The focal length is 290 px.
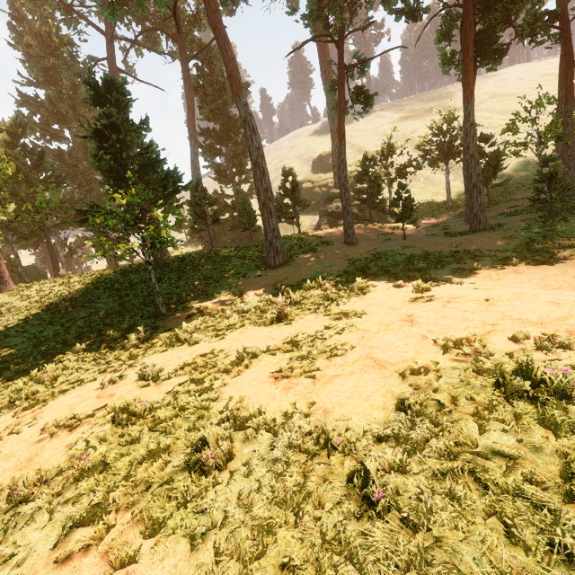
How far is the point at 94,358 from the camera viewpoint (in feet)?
32.0

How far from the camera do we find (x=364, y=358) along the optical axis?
553 cm

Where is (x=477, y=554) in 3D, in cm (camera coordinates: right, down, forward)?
(133, 188, 202)

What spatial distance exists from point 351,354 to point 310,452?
8.97ft

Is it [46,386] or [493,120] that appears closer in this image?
[46,386]

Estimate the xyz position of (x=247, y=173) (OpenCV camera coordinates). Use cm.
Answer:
(-548, -1557, 3938)

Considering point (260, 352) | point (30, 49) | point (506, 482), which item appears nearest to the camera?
point (506, 482)

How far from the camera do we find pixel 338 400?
14.2 feet

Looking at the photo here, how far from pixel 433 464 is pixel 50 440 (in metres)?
6.15

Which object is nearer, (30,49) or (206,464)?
(206,464)

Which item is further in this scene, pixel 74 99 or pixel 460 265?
pixel 74 99

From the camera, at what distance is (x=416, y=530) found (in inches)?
90.2

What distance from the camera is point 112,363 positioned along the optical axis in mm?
9133

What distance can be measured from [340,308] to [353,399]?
5.18m

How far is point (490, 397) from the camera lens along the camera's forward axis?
3.59m

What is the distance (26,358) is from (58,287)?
11430mm

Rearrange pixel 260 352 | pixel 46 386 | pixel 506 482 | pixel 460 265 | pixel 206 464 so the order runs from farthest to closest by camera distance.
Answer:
1. pixel 460 265
2. pixel 46 386
3. pixel 260 352
4. pixel 206 464
5. pixel 506 482

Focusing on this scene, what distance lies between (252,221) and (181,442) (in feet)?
64.5

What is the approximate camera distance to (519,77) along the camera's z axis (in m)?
61.0

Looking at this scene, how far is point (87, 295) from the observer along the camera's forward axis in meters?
17.2

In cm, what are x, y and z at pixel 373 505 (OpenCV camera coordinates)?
(78, 198, 261)

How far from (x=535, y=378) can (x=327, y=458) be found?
2.67m

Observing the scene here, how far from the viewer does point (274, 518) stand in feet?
8.69
